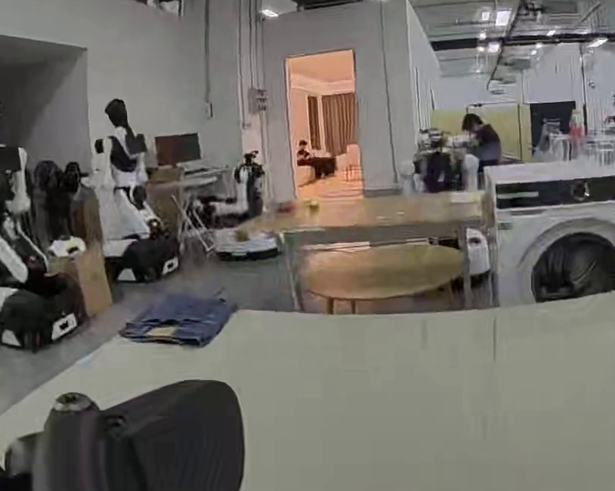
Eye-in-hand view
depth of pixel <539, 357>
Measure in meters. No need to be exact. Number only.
0.75
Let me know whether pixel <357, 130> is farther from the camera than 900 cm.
nope
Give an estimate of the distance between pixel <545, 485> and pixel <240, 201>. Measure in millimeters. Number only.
3652
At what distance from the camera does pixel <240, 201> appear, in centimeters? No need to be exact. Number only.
392
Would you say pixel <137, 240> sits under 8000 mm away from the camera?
yep
